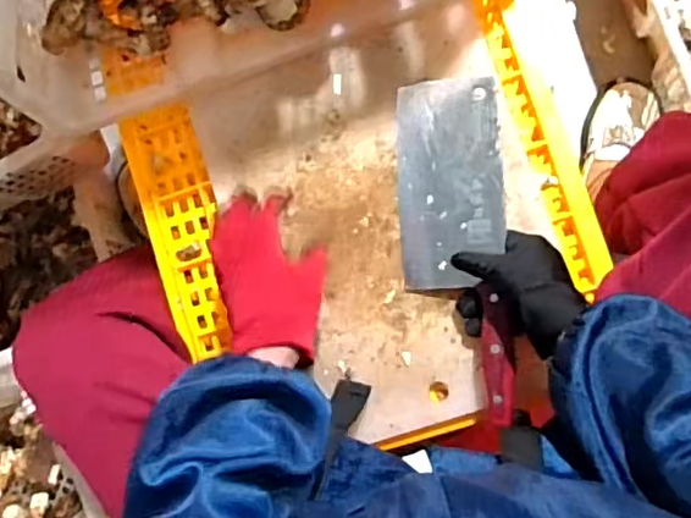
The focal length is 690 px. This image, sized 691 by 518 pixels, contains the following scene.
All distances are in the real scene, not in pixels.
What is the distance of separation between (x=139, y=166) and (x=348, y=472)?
0.360 metres

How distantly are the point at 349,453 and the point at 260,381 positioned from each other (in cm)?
12.9

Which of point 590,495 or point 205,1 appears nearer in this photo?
point 590,495

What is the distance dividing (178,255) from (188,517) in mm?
297

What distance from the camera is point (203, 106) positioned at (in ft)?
2.156

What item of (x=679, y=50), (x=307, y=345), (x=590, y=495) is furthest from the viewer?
(x=679, y=50)

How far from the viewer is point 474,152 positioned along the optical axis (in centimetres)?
60.4

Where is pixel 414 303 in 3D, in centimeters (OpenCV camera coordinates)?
(6.3, 4.1, 62.7)

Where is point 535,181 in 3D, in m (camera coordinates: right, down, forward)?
(0.171, -0.070, 0.619)

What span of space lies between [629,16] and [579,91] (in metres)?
0.109

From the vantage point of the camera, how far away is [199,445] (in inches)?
18.22

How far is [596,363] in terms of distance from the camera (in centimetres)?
48.7

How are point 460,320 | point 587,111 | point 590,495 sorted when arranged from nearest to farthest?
point 590,495 → point 460,320 → point 587,111

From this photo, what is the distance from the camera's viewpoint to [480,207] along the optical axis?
0.600m

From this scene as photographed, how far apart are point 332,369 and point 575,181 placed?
0.280 meters

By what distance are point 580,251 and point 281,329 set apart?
0.293 meters

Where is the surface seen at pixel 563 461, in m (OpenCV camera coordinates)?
(0.158, 0.147, 0.498)

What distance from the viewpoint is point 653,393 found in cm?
45.3

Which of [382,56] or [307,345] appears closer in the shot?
[307,345]

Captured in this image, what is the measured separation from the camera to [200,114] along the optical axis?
65.8 cm

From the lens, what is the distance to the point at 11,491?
81.5 cm

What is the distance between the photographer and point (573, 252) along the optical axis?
24.95 inches
